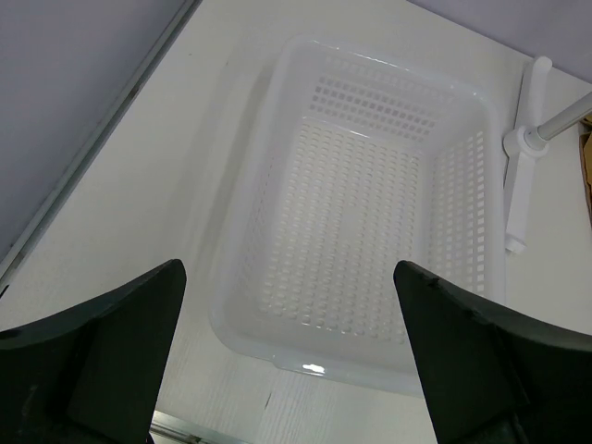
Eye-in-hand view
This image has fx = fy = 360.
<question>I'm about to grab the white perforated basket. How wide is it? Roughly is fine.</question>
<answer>Approx. 27 cm.</answer>
